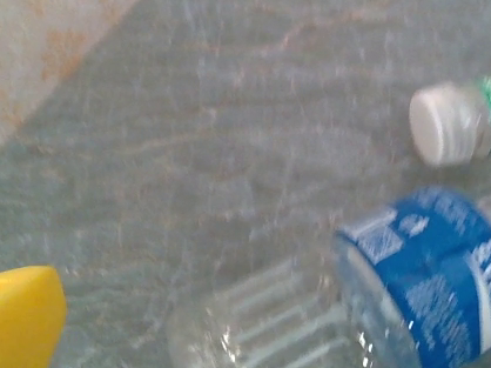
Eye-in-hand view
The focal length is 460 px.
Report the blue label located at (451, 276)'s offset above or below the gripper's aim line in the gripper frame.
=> 41 millimeters down.
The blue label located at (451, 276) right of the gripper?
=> Yes.
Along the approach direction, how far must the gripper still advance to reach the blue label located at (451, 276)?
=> About 46 millimeters.
